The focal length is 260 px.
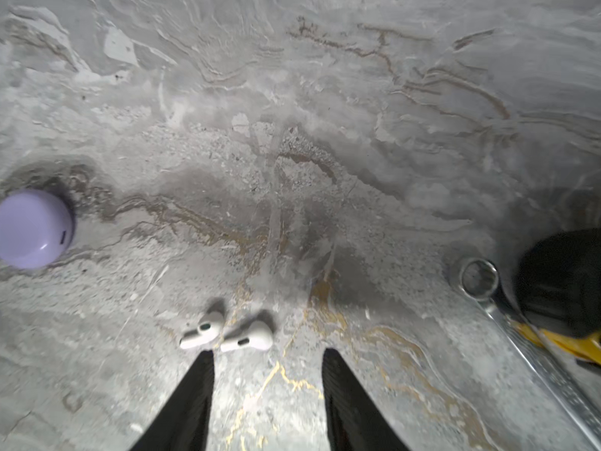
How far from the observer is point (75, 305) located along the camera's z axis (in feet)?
0.518

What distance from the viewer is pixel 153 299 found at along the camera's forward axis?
0.158 metres

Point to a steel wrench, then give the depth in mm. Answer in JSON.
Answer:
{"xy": [479, 280], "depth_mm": 157}

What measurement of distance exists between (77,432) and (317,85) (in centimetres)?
26.5

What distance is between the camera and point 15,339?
0.514 feet

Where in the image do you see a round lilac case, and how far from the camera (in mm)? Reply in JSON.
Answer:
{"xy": [30, 229], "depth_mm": 142}

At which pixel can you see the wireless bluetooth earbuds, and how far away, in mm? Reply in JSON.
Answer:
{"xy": [202, 333], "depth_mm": 143}

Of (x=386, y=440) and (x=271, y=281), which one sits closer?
(x=386, y=440)

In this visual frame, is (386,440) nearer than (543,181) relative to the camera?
Yes

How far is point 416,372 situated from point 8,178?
11.99 inches

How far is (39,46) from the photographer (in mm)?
168

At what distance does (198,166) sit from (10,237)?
0.420 feet

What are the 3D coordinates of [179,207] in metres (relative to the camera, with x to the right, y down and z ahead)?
(-0.082, -0.011, 0.162)

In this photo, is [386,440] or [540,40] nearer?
[386,440]

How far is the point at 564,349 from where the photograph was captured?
15.2cm

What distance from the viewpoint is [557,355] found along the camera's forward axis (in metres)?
0.154

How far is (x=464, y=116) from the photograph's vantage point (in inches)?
6.46

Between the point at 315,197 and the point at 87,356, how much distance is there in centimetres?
18.1

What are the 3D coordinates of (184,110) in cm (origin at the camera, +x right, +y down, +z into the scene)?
(-8.0, -7.4, 16.5)

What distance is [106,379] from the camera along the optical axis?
0.509 ft
